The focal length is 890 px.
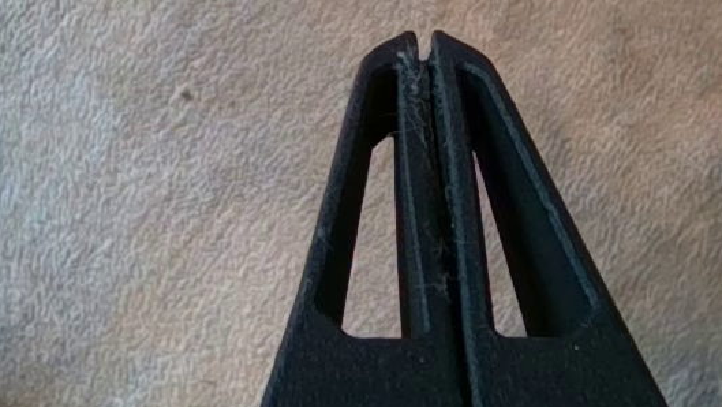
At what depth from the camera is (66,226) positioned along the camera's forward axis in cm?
62.6

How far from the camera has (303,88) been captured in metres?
0.62

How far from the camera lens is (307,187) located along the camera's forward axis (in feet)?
2.06

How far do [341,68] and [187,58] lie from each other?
0.11 m

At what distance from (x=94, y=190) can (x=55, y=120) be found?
0.06m

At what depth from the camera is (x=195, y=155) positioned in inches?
24.49

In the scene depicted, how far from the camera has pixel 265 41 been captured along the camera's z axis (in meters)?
0.61

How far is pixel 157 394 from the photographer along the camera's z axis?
644 millimetres

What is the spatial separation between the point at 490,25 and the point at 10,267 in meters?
0.38

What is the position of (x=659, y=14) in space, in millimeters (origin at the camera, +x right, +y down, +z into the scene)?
(210, -134, 619)

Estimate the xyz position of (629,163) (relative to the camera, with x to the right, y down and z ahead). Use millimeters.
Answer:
(190, -30, 633)

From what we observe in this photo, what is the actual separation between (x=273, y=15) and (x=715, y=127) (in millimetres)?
323

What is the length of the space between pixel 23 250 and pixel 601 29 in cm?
43.6

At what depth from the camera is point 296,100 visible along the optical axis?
0.62 metres

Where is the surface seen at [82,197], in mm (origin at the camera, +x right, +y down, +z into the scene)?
(-197, -5, 623)

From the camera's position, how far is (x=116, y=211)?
625 mm

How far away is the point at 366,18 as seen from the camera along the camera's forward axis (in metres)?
0.61
